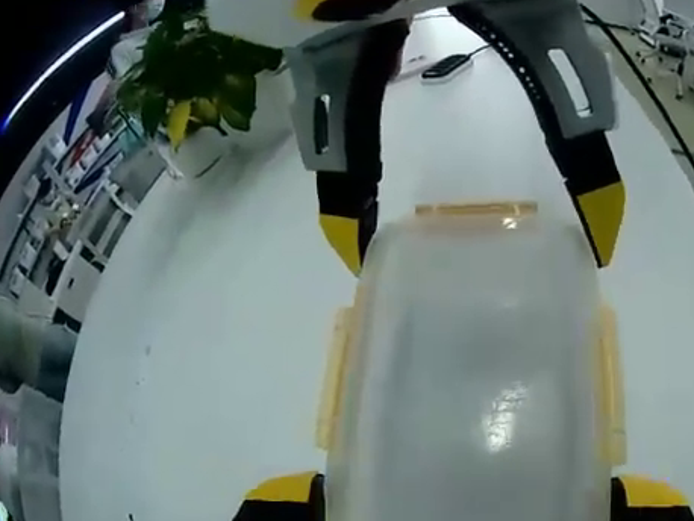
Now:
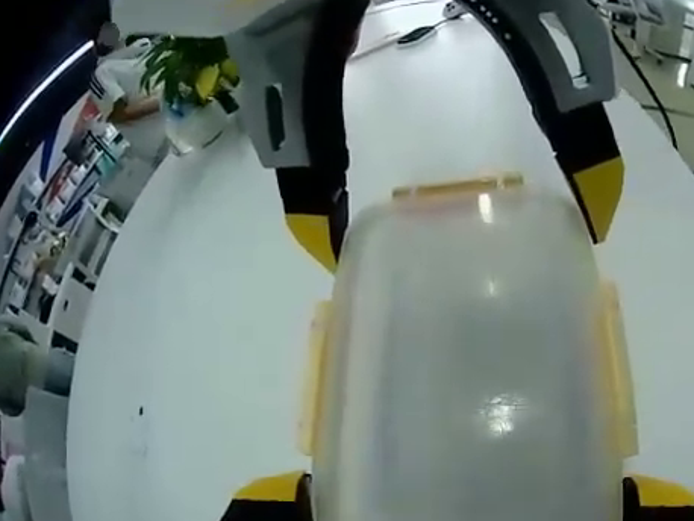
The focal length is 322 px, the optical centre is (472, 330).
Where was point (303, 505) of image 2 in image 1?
on the gripper
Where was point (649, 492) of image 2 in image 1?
on the gripper
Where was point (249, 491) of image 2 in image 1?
on the gripper
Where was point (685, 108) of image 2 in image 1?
out of view
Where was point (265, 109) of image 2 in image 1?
on the gripper
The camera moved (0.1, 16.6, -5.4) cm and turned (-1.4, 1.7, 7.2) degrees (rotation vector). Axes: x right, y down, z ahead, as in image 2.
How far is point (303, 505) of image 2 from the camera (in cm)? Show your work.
In image 1: it moves with the camera, so can't triangulate
Depth ≈ 7.6 cm
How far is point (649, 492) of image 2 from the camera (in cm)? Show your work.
In image 1: it moves with the camera, so can't triangulate
Depth ≈ 8.1 cm
